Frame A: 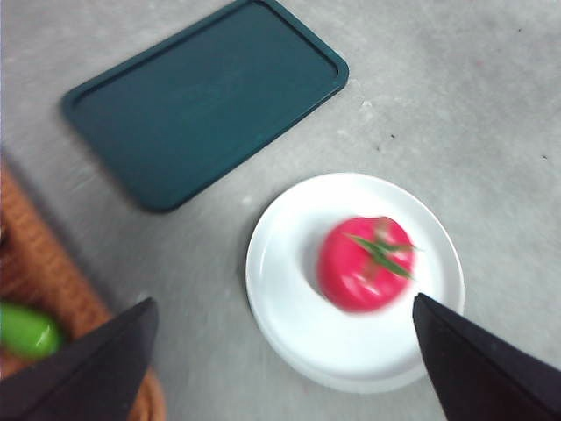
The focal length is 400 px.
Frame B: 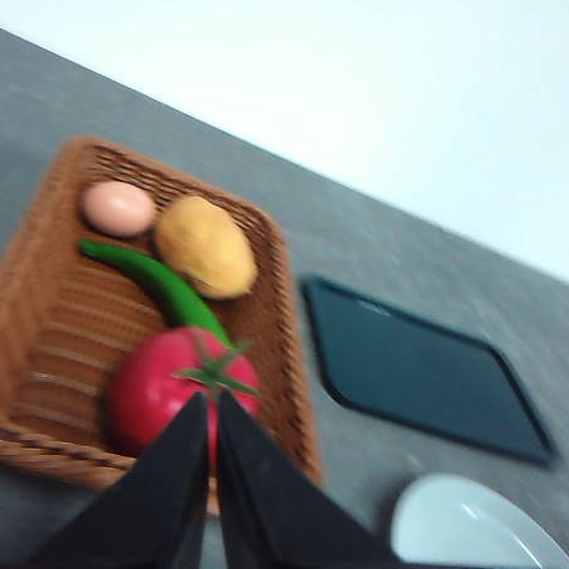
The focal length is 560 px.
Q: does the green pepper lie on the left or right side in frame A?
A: left
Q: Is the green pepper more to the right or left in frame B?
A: left
